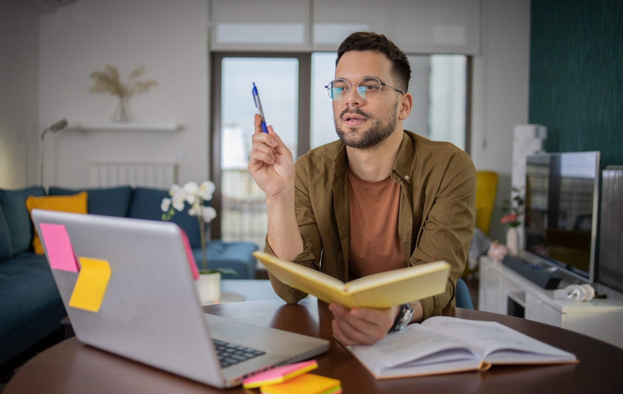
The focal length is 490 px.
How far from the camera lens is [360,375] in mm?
667

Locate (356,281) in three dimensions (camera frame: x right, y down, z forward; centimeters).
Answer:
(7, 12, 71)

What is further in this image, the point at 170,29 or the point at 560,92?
the point at 170,29

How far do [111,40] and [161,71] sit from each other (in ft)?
1.77

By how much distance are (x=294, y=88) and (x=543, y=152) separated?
2.24 m

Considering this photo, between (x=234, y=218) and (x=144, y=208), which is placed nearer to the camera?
(x=144, y=208)

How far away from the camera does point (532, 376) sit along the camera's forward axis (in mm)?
674

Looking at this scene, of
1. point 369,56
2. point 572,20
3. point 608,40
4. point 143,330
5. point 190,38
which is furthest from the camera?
point 190,38

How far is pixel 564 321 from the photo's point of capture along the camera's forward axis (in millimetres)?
2090

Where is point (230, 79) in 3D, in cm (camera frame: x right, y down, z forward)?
(-77, -112, 468)

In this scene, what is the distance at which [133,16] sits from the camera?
4.54 metres

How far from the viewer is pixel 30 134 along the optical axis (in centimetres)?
445

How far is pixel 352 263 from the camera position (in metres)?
1.41

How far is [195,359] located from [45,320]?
2.34 metres

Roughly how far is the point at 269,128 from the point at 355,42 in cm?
48

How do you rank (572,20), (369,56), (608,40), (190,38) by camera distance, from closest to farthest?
(369,56)
(608,40)
(572,20)
(190,38)

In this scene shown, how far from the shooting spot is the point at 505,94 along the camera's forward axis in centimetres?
460

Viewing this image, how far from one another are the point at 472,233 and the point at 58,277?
36.5 inches

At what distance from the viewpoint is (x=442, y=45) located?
4527mm

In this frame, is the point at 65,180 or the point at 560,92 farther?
the point at 65,180

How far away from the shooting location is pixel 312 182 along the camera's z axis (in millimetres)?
1439

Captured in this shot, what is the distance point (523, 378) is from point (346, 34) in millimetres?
4221

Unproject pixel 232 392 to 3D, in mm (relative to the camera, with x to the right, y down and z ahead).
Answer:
(-97, 240, 605)
